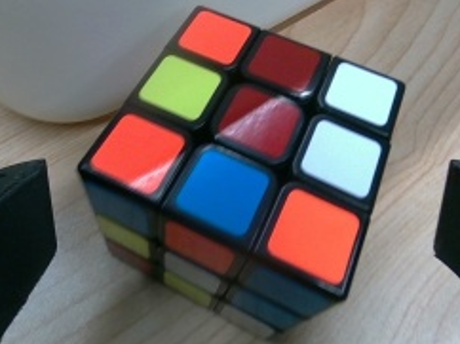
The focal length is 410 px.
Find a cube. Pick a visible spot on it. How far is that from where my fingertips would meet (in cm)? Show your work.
Where the fingertips would meet: pixel (239, 176), depth ≈ 11.2 cm
Cube: pixel (232, 164), depth ≈ 8.3 cm
Forward = object depth - fingertip depth = 8.3 - 11.2 = -2.9 cm
Right of the fingertips ≈ -0.4 cm
Down from the fingertips ≈ -0.4 cm
Distance = √(forward² + right² + down²) = √((-2.9)² + (-0.4)² + (-0.4)²) = 3.0 cm
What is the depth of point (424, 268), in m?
0.134
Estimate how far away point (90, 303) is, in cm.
12.0
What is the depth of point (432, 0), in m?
0.208
